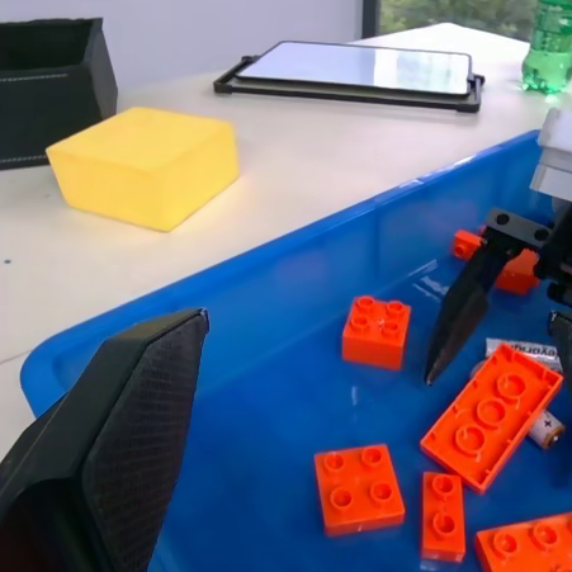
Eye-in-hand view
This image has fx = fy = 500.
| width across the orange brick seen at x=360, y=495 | 3.1 centimetres |
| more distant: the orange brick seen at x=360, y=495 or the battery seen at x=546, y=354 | the battery |
